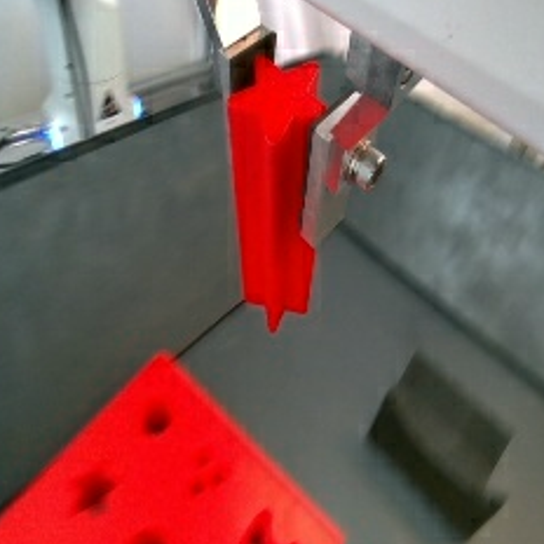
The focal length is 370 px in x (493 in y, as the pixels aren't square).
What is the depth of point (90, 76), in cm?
53.7
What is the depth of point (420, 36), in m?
0.068
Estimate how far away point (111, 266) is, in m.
0.416
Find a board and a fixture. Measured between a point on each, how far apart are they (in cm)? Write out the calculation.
Board: pixel (165, 477), depth ≈ 33.0 cm
Fixture: pixel (449, 437), depth ≈ 43.1 cm
Difference across the image ≈ 31.0 cm
Depth difference = 43.1 − 33.0 = 10.1 cm
Total distance = √(difference across the image² + depth difference²) = √(31.0² + 10.1²) = 32.6 cm
